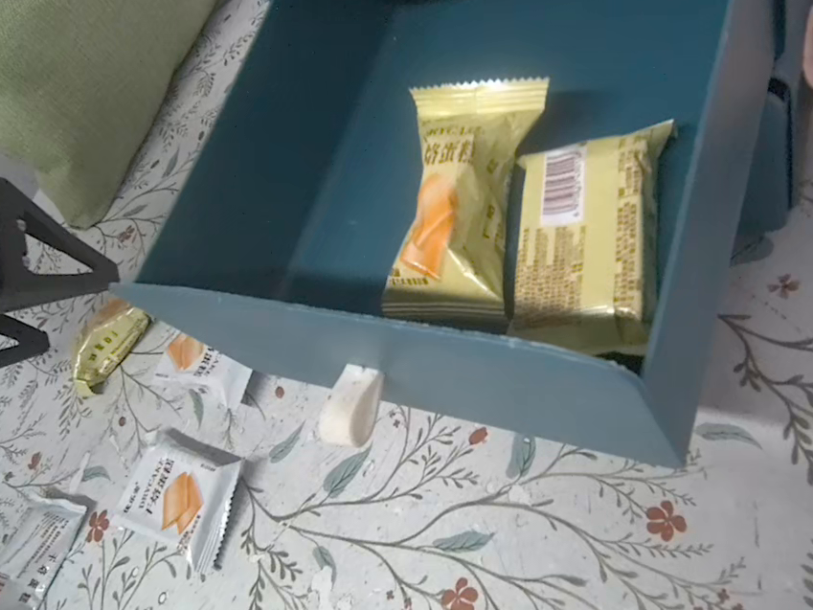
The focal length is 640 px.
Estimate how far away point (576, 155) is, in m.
0.215
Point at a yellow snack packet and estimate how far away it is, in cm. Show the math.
Pixel: (589, 186)
Endpoints: (520, 225), (655, 240)
Size in pixels = √((655 − 520)² + (240 − 225)²) = 136 px
Physical size ≈ 4.5 cm
Depth = focal length × physical size / size in pixels = 640 × 4.5 / 136 = 21.2 cm
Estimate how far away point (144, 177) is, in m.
0.549
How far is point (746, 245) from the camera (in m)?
0.280
